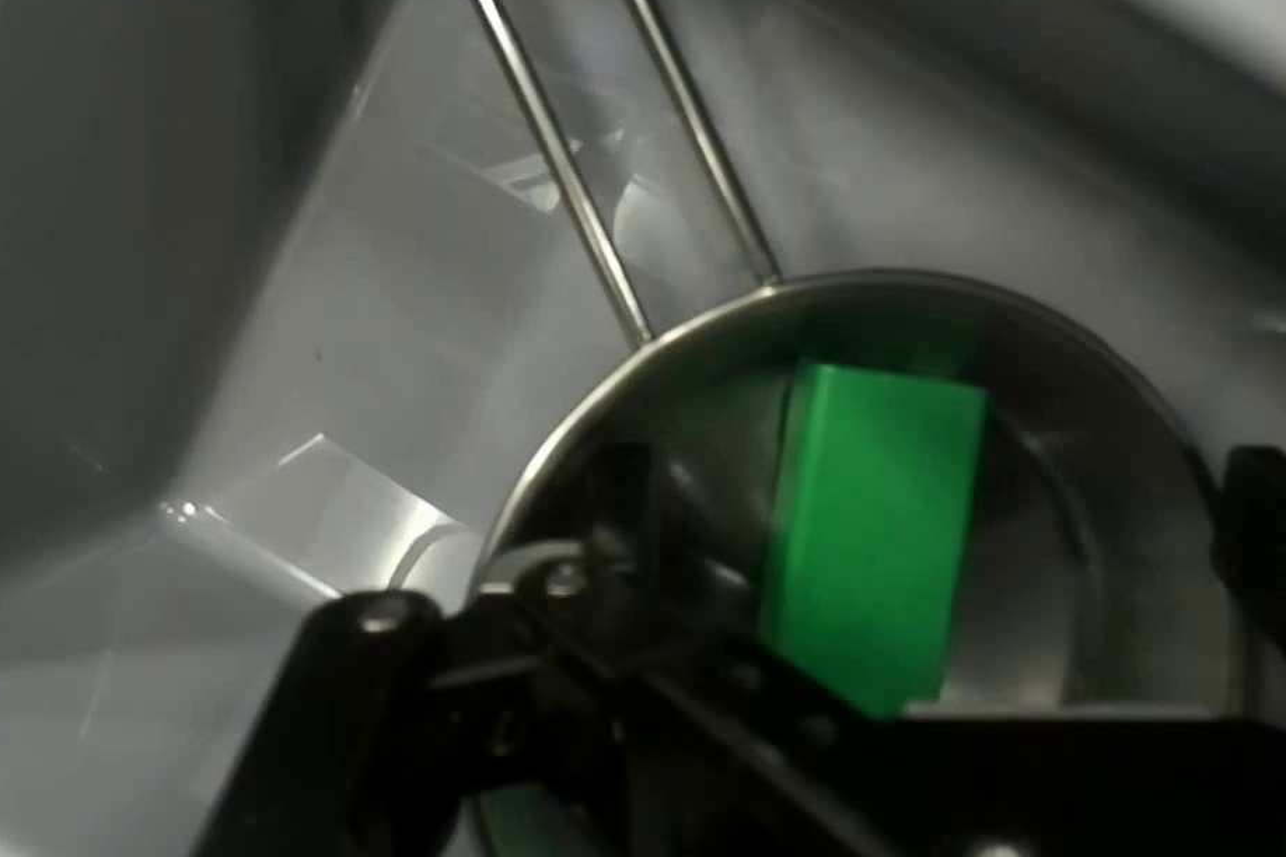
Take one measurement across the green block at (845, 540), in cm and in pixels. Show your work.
Physical size ≈ 2.9 cm
Endpoints: (773, 530), (959, 556)
Size in pixels = √((959 − 773)² + (556 − 530)²) = 188 px
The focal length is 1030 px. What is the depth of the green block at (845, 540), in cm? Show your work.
Depth = focal length × physical size / size in pixels = 1030 × 2.9 / 188 = 15.9 cm
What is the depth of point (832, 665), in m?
0.160
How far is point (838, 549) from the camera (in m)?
0.158
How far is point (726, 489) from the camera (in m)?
0.173
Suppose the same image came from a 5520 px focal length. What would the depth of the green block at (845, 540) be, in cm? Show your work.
Depth = focal length × physical size / size in pixels = 5520 × 2.9 / 188 = 85.1 cm
